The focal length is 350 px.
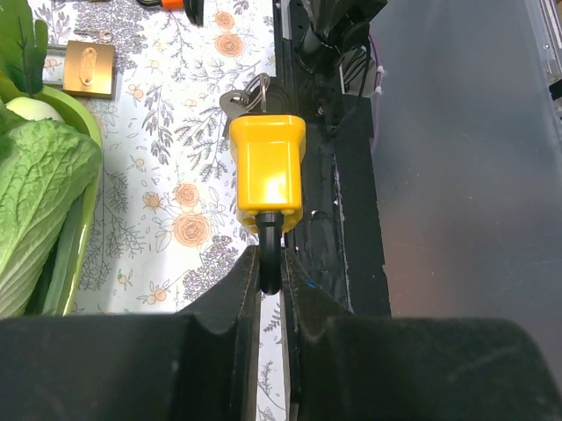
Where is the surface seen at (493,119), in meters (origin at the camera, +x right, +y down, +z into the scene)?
(0.359, -0.154, 0.558)

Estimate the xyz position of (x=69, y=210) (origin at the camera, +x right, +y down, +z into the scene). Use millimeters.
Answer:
(-160, -3, 268)

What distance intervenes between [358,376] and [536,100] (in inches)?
29.72

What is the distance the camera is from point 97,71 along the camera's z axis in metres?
0.391

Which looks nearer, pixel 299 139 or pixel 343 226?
pixel 299 139

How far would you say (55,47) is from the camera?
1.302 feet

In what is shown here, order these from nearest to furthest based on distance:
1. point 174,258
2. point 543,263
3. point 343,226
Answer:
point 174,258 < point 343,226 < point 543,263

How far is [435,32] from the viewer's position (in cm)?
57.5

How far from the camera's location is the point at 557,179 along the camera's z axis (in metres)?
0.563

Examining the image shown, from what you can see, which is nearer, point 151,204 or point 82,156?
point 82,156

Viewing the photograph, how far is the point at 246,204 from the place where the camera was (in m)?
0.117

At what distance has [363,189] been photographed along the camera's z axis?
45.7 cm

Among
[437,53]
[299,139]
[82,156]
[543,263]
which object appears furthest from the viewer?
[437,53]

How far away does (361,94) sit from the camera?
1.618 ft

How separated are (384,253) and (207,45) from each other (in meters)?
0.358

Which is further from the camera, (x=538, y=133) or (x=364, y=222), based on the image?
(x=538, y=133)

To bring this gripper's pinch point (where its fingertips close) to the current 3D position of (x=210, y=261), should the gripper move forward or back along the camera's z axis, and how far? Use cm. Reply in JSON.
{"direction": "forward", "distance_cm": 23.4}

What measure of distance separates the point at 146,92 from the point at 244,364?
413 millimetres

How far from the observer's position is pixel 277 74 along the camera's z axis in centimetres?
46.7

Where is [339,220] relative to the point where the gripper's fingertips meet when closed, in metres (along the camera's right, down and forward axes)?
(0.084, -0.009, 0.289)

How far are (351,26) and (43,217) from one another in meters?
0.352

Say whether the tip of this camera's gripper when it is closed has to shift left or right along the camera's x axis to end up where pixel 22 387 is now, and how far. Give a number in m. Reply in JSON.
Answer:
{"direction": "left", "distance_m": 0.021}

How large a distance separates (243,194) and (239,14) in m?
0.456

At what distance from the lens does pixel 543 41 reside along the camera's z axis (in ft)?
2.111

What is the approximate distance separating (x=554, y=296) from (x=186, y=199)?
21.29 inches

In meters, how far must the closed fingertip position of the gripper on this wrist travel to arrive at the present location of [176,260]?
0.251

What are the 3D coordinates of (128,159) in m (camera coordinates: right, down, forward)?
(-0.165, -0.062, 0.389)
